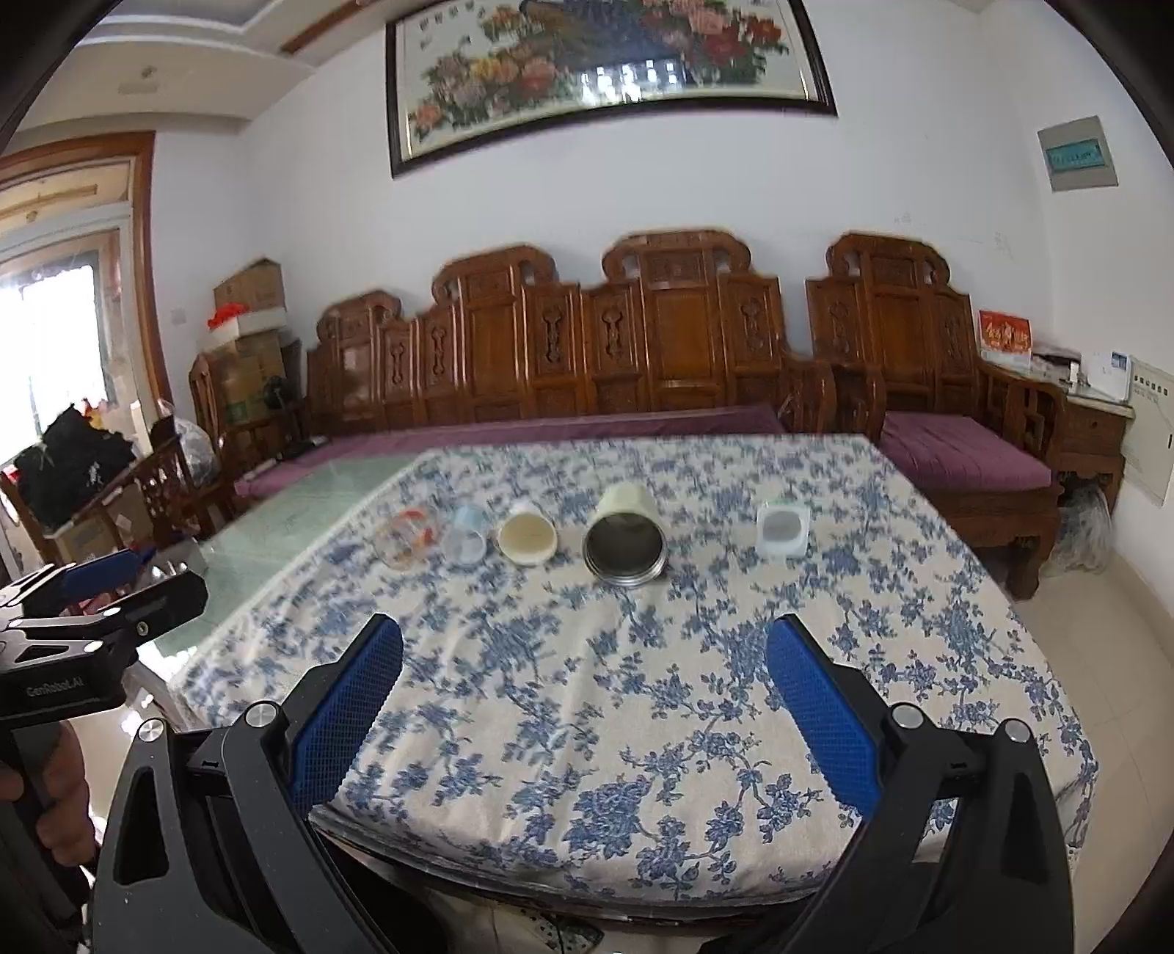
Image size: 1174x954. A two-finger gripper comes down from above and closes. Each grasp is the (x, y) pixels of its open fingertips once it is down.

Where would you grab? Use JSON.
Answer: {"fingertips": [[751, 529], [812, 528]]}

